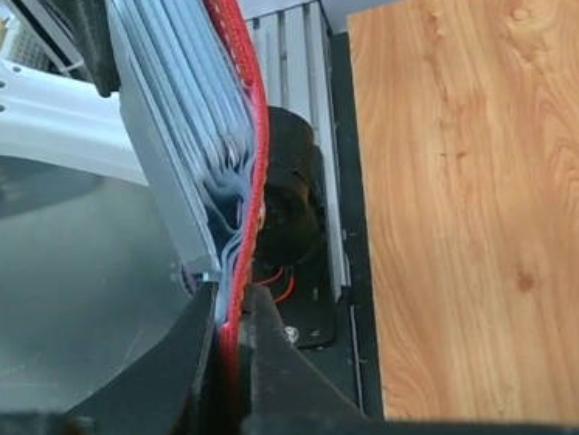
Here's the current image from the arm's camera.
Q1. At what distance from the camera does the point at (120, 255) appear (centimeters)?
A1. Around 64.3 centimeters.

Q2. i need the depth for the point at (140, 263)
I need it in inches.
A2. Depth: 24.8 inches.

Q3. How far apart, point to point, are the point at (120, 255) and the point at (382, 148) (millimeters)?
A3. Best guess: 270 millimeters.

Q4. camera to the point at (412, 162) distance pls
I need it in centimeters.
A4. It's roughly 59.3 centimeters from the lens.

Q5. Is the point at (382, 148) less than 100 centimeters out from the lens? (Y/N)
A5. Y

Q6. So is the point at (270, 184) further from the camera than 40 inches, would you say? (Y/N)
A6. N

